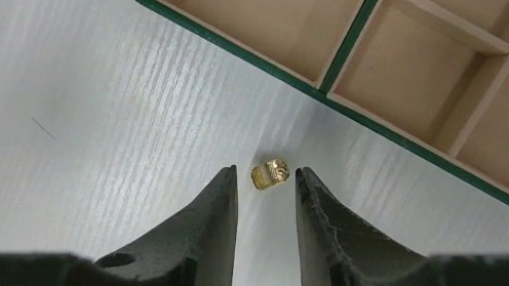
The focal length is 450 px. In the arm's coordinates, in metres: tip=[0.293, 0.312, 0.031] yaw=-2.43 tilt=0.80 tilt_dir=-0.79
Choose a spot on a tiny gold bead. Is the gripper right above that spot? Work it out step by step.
Tiny gold bead: at (270, 172)
Going straight down, the gripper lands at: (268, 166)
Error right in the image ≈ 0.000 m
Error up in the image ≈ -0.003 m
Image right, in the arm's axes = (cos(yaw), sin(yaw)) = (cos(-2.43), sin(-2.43)) = (-0.757, -0.653)
Image up, in the arm's axes = (-sin(yaw), cos(yaw)) = (0.653, -0.757)
Move = error right × image right + error up × image up = 0.000 × (-0.757, -0.653) + (-0.003) × (0.653, -0.757) = (-0.002, 0.002) m
New position = tip + move = (0.293, 0.312) + (-0.002, 0.002) = (0.291, 0.314) m
Length of the move = √((-0.002)² + 0.002²) = 0.003 m
Lined up (within 0.02 m)? 0.003 < 0.02, so yes
